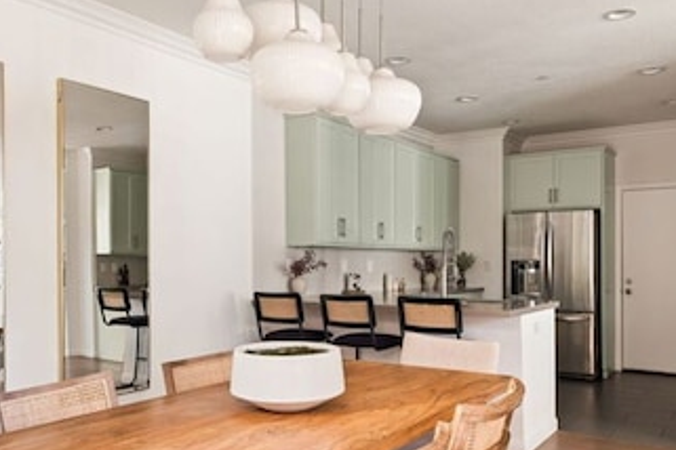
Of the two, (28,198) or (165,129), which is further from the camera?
(165,129)

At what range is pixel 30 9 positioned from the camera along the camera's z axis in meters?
3.28

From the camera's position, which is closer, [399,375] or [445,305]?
[399,375]

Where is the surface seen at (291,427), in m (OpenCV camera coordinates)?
(-0.13, 0.58, 1.80)

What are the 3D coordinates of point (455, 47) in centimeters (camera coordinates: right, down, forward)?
(77, -116, 433)

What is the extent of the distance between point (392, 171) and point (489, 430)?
427 centimetres

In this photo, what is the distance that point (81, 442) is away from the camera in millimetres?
1649

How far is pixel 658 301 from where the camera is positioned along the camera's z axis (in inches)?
263

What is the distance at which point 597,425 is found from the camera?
4.55 m

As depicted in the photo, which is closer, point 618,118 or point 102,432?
point 102,432

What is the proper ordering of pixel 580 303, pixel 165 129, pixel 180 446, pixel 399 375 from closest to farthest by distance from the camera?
pixel 180 446, pixel 399 375, pixel 165 129, pixel 580 303

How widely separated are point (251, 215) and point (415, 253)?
258 cm

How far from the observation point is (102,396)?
83.7 inches

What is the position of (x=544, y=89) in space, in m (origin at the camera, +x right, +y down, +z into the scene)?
(1.69, -1.11, 5.44)

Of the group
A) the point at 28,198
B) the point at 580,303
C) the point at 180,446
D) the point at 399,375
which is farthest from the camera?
the point at 580,303

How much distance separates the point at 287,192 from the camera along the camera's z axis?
197 inches

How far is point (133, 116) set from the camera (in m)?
3.78

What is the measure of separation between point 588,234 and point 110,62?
4.76m

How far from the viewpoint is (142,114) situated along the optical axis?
12.6 feet

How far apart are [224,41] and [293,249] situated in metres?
3.32

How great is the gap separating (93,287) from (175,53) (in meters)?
1.57

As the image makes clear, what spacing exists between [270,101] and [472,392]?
4.14ft

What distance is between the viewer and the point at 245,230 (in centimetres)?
460
